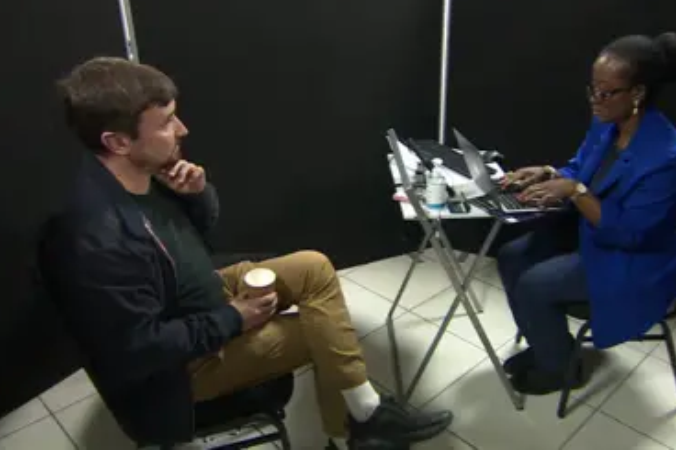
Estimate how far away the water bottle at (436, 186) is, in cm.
174.1
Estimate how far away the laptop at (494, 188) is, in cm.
173.5
